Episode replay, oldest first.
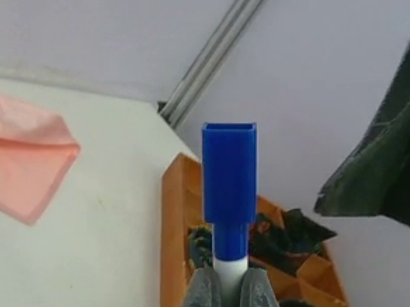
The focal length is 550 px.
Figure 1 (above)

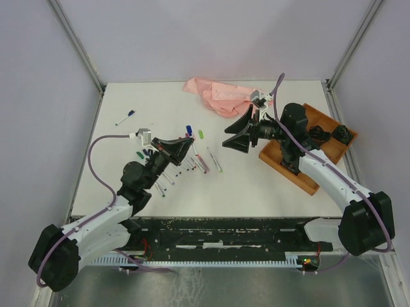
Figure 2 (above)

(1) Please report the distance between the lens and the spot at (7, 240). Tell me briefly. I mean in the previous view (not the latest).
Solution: Approximately 0.512m.
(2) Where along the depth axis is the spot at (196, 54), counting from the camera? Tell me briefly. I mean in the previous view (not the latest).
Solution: Approximately 0.976m.
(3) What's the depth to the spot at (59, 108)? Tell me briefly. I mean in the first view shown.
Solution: 0.769m.
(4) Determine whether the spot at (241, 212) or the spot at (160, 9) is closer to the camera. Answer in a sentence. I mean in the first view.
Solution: That's the spot at (241, 212).
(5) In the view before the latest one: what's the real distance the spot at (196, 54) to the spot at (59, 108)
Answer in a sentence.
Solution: It's about 0.297m.
